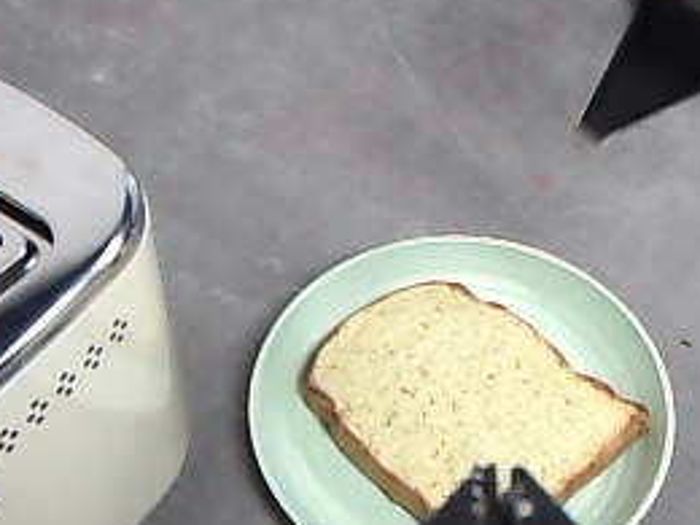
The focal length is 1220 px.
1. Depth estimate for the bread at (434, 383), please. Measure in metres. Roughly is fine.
0.59 m
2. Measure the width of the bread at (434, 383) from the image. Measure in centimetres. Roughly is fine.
14 cm
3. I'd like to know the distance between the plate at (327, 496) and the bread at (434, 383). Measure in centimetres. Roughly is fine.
8 cm
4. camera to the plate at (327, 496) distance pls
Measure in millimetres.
555 mm
